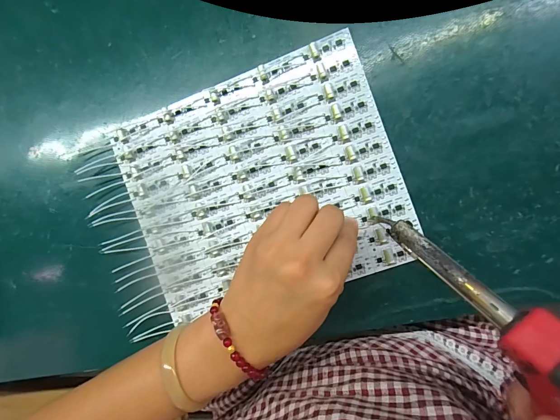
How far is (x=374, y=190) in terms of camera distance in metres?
0.266

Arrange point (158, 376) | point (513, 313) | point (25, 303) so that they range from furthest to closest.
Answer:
point (25, 303)
point (158, 376)
point (513, 313)

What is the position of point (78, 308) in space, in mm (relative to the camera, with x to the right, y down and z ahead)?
(-198, 97, 314)

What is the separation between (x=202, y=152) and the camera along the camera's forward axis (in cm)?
28.7

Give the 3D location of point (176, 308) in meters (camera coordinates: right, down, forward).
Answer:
(-0.095, 0.090, 0.292)

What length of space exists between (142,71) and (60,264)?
20.2cm

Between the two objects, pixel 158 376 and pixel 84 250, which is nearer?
pixel 158 376

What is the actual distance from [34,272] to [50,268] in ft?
0.063

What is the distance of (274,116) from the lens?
27.3cm

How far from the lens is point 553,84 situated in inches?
9.55

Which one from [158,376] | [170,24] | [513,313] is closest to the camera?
[513,313]

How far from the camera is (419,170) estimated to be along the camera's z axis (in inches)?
10.26

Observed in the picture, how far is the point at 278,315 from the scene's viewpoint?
0.199m

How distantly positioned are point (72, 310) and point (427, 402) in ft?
1.066

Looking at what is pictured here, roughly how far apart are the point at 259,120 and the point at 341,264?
147mm

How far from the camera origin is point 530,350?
161 millimetres

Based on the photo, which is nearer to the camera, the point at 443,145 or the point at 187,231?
the point at 443,145

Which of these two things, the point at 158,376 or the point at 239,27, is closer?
the point at 158,376

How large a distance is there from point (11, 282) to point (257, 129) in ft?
0.966

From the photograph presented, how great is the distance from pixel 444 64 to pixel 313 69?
104 millimetres

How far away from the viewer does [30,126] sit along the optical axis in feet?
1.022

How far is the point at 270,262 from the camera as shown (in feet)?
0.648

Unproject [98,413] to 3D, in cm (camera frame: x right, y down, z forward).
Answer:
(-13.1, 14.6, 23.0)
